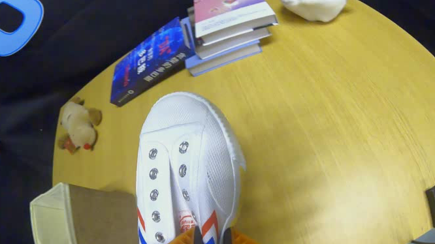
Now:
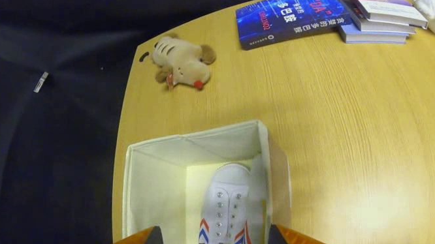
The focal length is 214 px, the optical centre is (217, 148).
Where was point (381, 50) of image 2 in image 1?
[230, 71]
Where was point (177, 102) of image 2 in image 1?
[81, 161]
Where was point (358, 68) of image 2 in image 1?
hidden
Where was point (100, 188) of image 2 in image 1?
hidden
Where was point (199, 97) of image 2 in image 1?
[92, 156]
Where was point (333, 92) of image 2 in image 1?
hidden
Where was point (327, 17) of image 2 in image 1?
[167, 58]
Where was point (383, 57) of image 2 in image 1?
[231, 79]
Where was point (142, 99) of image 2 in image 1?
[63, 160]
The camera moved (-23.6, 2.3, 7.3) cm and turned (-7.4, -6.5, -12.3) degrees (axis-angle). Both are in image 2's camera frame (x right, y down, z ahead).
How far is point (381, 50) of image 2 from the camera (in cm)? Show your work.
Same point in image 1: (230, 71)
Lens distortion: too large to triangulate
Depth ≈ 31.1 cm
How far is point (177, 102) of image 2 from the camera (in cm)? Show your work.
Same point in image 1: (81, 161)
Lens distortion: too large to triangulate
Depth ≈ 51.4 cm
